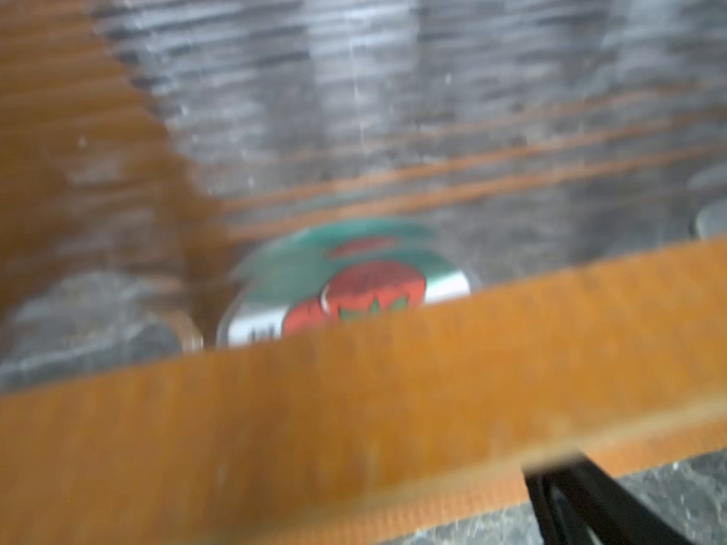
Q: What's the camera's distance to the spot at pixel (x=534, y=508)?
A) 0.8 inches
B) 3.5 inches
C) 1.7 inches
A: B) 3.5 inches
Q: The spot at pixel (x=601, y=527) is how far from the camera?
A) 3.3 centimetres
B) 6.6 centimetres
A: B) 6.6 centimetres
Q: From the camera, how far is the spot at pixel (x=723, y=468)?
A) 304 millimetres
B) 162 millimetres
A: B) 162 millimetres
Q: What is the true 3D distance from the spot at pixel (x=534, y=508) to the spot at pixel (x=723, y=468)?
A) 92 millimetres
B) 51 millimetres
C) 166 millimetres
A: C) 166 millimetres
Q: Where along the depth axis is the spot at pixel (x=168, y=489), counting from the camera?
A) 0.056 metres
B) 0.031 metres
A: A) 0.056 metres
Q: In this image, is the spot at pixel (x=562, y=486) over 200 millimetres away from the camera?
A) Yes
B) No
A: B) No
